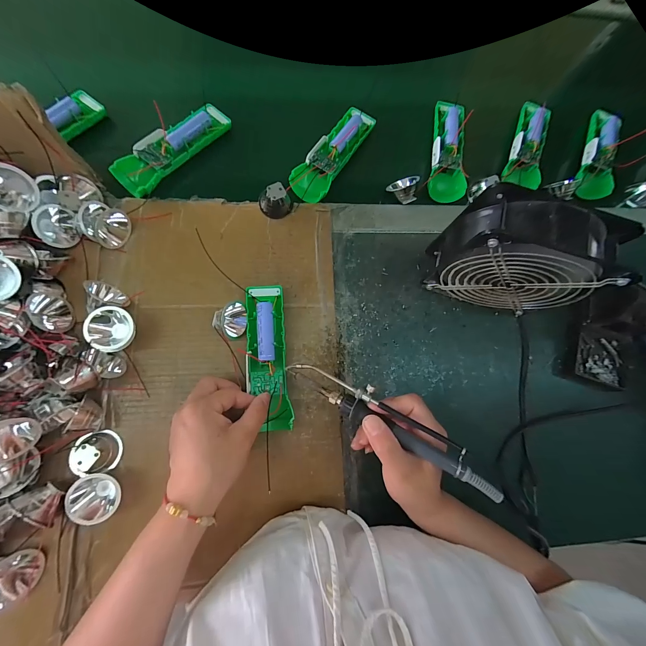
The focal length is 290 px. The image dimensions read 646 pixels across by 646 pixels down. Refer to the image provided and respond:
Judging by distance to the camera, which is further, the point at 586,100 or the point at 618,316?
the point at 586,100

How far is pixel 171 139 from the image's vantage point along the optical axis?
35.2 cm

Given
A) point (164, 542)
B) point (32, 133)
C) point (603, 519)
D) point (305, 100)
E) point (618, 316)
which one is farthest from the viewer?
point (603, 519)

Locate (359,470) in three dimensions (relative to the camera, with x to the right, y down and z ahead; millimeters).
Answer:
(41, 168, 335)

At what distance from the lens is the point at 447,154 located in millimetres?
376

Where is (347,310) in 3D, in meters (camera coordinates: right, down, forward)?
(0.031, -0.016, 0.367)

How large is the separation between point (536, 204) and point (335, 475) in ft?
1.06

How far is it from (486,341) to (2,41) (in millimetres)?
2367

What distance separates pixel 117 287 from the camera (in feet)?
1.11

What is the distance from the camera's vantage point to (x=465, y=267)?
29.8 centimetres

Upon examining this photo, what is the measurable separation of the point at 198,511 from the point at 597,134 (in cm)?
60.3

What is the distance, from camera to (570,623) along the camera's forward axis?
18.3 centimetres

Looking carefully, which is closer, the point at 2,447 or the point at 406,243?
the point at 2,447

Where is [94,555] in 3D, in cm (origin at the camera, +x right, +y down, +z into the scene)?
(-21.9, 22.3, 28.2)

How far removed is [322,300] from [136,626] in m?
0.31

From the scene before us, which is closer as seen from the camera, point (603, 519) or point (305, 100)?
point (305, 100)

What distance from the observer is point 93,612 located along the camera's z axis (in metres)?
0.20

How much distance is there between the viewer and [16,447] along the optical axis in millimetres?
239

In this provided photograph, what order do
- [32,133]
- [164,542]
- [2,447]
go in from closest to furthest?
[164,542] → [2,447] → [32,133]

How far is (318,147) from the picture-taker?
14.58 inches

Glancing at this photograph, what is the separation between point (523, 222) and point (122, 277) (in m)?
0.41

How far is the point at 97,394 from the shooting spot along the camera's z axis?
0.31m

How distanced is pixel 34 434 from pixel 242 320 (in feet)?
0.66
